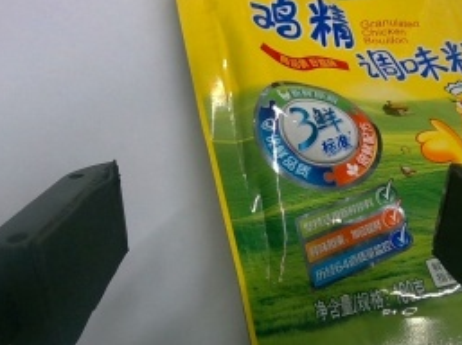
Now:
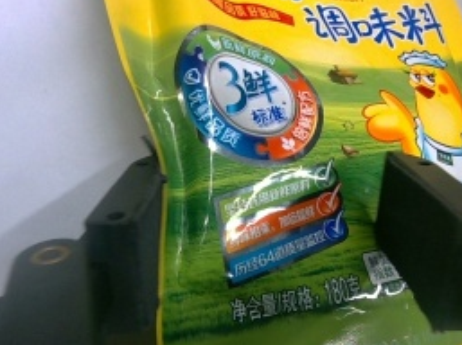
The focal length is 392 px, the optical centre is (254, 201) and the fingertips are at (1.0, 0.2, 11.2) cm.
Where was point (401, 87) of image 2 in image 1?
[449, 114]
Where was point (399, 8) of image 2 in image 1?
[442, 44]
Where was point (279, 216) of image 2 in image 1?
[350, 230]
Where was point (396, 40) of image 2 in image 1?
[441, 73]
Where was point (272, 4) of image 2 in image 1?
[329, 54]
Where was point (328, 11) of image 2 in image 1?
[377, 55]
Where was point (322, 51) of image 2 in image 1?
[376, 89]
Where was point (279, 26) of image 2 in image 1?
[337, 71]
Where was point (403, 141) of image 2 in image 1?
[455, 161]
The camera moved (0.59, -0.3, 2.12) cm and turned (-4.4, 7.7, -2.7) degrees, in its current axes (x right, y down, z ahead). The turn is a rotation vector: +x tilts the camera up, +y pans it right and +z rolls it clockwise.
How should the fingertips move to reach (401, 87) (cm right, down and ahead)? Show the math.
Match in image 1: (449, 114)
Lens distortion: small
Corrected for the turn = (449, 114) rotated by (4.4, -7.7, 2.7) degrees = (394, 95)
Shift in y = 95 - 87 = 8 px, too small to triangulate
Estimated depth ≈ 13.1 cm
Right of the camera = (x - centre x) · depth / focal length = (401 - 254) · 13.1 / 392 = 4.9 cm
Down from the camera = (y - centre y) · depth / focal length = (87 - 201) · 13.1 / 392 = -3.8 cm
From the fingertips = (right, down, depth) - fingertips = (4.9, -3.8, 13.1) - (1.0, 0.2, 11.2) = (3.9, -4.0, 1.9) cm
Would the fingertips close on that exact spot? no
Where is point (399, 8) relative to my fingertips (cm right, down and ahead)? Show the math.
Match in image 1: (442, 44)
Lens distortion: small
Corrected for the turn = (442, 44) rotated by (4.4, -7.7, 2.7) degrees = (393, 25)
Shift in y = 25 - 8 = 17 px
Pixels from centre = 25 - 201 = -176 px
Depth = (focal length · move down - pixels from centre · move ahead) / shift = (392 · (-0.3) - (-176) · 2.12) / 17 = (-117.6 - (-373.12)) / 17 = 255.52 / 17 = 15.0 cm
Right of the camera = (x - centre x) · depth / focal length = (399 - 254) · 15.0 / 392 = 5.5 cm
Down from the camera = (y - centre y) · depth / focal length = (8 - 201) · 15.0 / 392 = -7.4 cm
From the fingertips = (right, down, depth) - fingertips = (5.5, -7.4, 15.0) - (1.0, 0.2, 11.2) = (4.5, -7.6, 3.8) cm
Would the fingertips close on that exact spot? no
